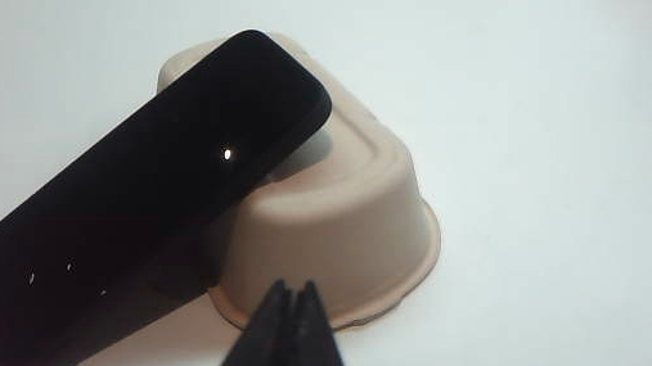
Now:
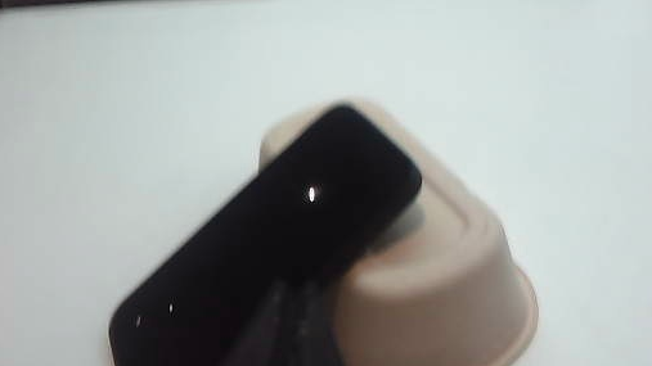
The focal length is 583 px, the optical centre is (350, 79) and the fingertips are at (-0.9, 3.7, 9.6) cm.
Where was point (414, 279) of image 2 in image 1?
[316, 203]
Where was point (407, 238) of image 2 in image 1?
[311, 164]
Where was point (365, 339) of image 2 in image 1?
[261, 266]
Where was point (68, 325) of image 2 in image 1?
out of view
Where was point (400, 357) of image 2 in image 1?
[297, 284]
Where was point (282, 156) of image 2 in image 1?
[180, 78]
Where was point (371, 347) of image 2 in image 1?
[266, 271]
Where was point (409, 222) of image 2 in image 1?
[315, 150]
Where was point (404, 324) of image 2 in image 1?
[303, 247]
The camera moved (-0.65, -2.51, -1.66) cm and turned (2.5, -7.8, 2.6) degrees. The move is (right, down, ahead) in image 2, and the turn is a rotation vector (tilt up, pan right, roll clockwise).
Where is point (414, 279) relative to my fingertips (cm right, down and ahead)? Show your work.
In image 1: (316, 203)
Lens distortion: small
Corrected for the turn = (316, 203) rotated by (-2.5, 7.8, -2.6) degrees = (402, 230)
Parallax in y = 230 - 279 = -49 px
Pixels from centre = 230 - 79 = 151 px
Depth = (focal length * move down - pixels from centre * move ahead) / parallax = (583 * (-2.51) - 151 * (-1.66)) / (-49) = (-1463.33 - (-250.66)) / (-49) = -1212.67 / (-49) = 24.7 cm
Right of the camera = (x - centre x) * depth / focal length = (414 - 350) * 24.7 / 583 = 2.7 cm
Down from the camera = (y - centre y) * depth / focal length = (279 - 79) * 24.7 / 583 = 8.5 cm
Offset = (right, down, depth) - fingertips = (2.7, 8.5, 24.7) - (-0.9, 3.7, 9.6) = (3.6, 4.8, 15.1) cm
Would closing now pinch that exact spot? no
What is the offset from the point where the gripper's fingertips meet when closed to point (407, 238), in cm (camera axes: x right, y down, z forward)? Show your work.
In image 1: (311, 164)
Lens distortion: small
Corrected for the turn = (311, 164) rotated by (-2.5, 7.8, -2.6) degrees = (395, 190)
Parallax in y = 190 - 238 = -48 px
Pixels from centre = 190 - 79 = 111 px
Depth = (focal length * move down - pixels from centre * move ahead) / parallax = (583 * (-2.51) - 111 * (-1.66)) / (-48) = (-1463.33 - (-184.26)) / (-48) = -1279.07 / (-48) = 26.6 cm
Right of the camera = (x - centre x) * depth / focal length = (407 - 350) * 26.6 / 583 = 2.6 cm
Down from the camera = (y - centre y) * depth / focal length = (238 - 79) * 26.6 / 583 = 7.3 cm
Offset = (right, down, depth) - fingertips = (2.6, 7.3, 26.6) - (-0.9, 3.7, 9.6) = (3.5, 3.6, 17.0) cm
Would closing now pinch that exact spot? no
